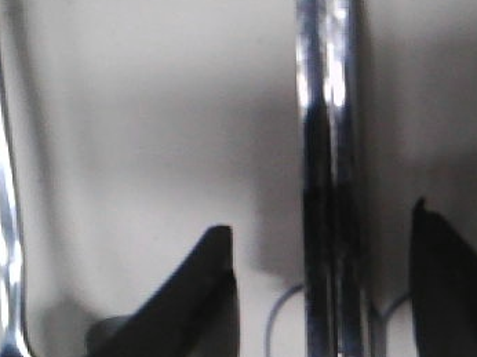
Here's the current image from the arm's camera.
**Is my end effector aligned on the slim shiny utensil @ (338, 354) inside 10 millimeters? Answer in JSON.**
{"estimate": false}

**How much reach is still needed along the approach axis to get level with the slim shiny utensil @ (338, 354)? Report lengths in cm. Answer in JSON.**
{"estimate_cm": 0.9}

